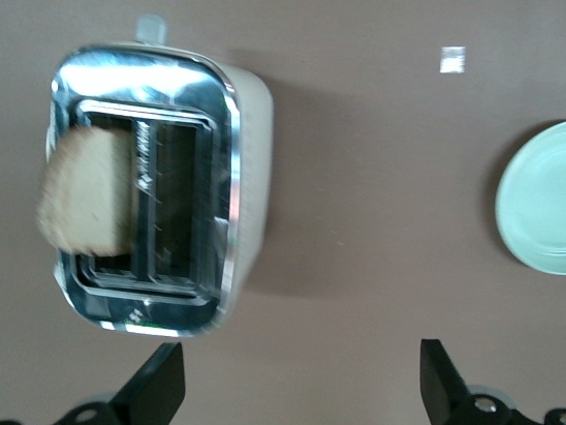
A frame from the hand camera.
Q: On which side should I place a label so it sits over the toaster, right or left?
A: left
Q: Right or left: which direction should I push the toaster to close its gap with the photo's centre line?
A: right
